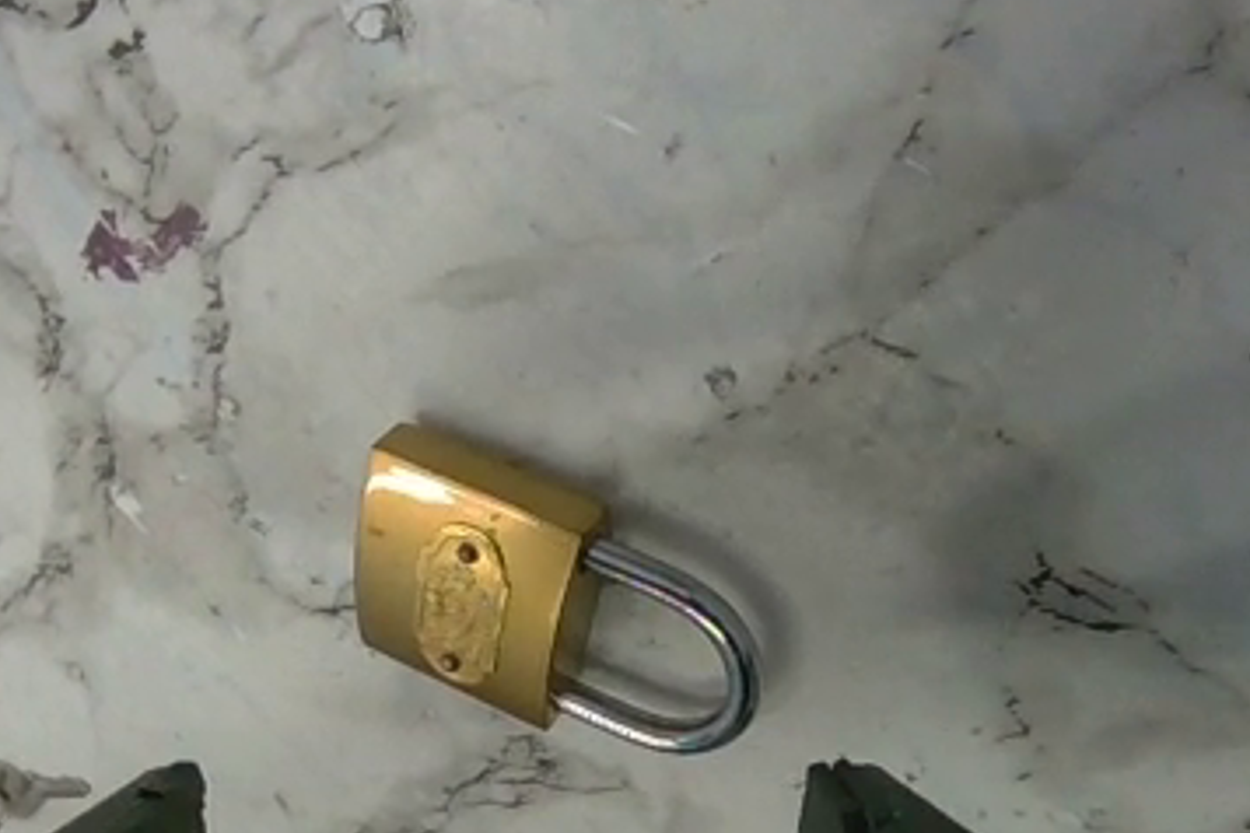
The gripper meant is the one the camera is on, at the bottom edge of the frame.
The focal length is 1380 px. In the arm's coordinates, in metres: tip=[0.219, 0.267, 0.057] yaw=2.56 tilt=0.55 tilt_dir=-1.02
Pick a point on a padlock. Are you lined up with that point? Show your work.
Padlock: pixel (481, 561)
Going straight down, the gripper lands at: (675, 606)
Error right in the picture ≈ -0.024 m
Error up in the picture ≈ 0.004 m
Picture right, in the arm's axes = (cos(yaw), sin(yaw)) = (cos(2.56), sin(2.56)) = (-0.836, 0.549)
Picture up, in the arm's axes = (-sin(yaw), cos(yaw)) = (-0.549, -0.836)
Move = error right × picture right + error up × picture up = -0.024 × (-0.836, 0.549) + 0.004 × (-0.549, -0.836) = (0.018, -0.017) m
Target = tip + move = (0.219, 0.267) + (0.018, -0.017) = (0.237, 0.250) m
Distance to move = √(0.018² + (-0.017)²) = 0.025 m
Lined up (within 0.02 m)? 0.025 ≥ 0.02, so no
